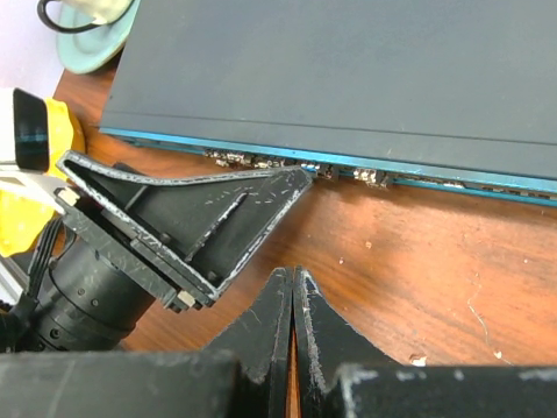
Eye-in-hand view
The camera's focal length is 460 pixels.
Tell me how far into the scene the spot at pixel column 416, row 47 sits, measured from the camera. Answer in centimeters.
25.0 cm
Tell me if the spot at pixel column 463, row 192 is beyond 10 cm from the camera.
yes
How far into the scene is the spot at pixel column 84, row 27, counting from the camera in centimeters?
53.3 cm
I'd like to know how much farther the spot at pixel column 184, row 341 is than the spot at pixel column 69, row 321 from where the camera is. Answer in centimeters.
12.0 cm
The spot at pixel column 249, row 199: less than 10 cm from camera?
no
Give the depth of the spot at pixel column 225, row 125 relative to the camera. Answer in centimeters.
33.3 cm
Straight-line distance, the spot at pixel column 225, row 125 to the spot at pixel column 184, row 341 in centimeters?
17.2 cm
